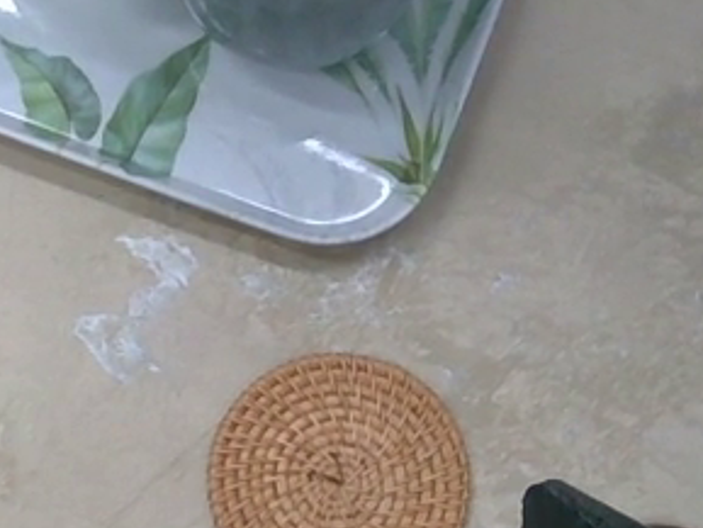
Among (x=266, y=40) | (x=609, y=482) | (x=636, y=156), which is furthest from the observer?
(x=636, y=156)

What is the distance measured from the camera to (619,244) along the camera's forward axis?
0.396 meters

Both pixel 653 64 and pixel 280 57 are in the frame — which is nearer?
pixel 280 57

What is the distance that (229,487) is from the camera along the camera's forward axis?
0.356 metres

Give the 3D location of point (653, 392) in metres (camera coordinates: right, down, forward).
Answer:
(0.117, 0.051, 0.383)

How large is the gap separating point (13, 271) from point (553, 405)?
0.219m

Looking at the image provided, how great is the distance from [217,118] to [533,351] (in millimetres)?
155

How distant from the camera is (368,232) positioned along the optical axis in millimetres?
373

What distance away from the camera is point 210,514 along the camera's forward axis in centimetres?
35.6

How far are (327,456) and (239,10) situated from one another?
0.163m

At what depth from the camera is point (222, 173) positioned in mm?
382

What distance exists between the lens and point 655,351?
0.387 m

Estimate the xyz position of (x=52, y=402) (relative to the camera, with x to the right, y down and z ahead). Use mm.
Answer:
(-117, 54, 360)

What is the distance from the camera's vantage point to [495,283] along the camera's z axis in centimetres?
38.7

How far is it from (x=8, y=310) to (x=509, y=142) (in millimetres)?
211

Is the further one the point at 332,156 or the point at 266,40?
the point at 332,156

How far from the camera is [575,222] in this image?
0.396 metres

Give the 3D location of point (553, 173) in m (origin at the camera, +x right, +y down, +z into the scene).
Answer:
(0.079, -0.034, 0.400)

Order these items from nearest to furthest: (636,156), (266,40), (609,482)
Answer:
(266,40), (609,482), (636,156)

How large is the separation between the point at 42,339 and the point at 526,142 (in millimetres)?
208

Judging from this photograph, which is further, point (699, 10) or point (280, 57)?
point (699, 10)

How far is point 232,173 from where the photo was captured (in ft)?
1.256

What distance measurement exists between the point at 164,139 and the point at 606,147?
0.177m
